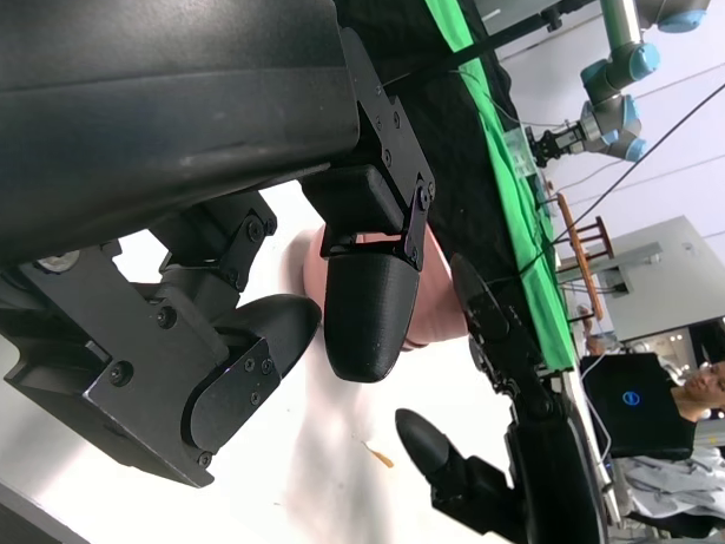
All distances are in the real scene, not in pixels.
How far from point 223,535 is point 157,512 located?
0.040m

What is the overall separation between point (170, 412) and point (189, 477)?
0.016 meters

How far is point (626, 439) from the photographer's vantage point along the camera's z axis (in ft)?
4.926

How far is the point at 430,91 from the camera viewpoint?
0.918 metres

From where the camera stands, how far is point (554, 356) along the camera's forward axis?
117.7 centimetres

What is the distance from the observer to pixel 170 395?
88mm

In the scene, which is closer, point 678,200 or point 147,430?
point 147,430

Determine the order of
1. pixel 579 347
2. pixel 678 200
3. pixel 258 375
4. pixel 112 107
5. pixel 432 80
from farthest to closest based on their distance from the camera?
pixel 678 200 > pixel 579 347 > pixel 432 80 > pixel 258 375 > pixel 112 107

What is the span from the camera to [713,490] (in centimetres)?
191.9

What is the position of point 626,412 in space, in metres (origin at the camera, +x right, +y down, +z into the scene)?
(0.892, 0.474, 1.557)

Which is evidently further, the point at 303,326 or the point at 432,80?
the point at 432,80

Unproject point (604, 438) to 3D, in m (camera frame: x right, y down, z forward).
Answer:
(0.794, 0.547, 1.517)

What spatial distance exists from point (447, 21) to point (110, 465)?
0.915 meters

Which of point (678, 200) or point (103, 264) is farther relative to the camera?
point (678, 200)

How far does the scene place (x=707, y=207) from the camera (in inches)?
87.52

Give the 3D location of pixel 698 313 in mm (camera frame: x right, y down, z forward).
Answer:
(1027, 126, 1403)

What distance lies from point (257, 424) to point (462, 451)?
35.2 centimetres

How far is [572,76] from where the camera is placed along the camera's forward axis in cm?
204.2

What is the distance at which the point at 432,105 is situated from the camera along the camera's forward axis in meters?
0.929

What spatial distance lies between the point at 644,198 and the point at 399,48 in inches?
75.51

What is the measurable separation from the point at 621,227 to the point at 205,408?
264.1 centimetres

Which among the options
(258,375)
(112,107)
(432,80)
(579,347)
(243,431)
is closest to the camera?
(112,107)

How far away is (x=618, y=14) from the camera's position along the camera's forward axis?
1148 millimetres
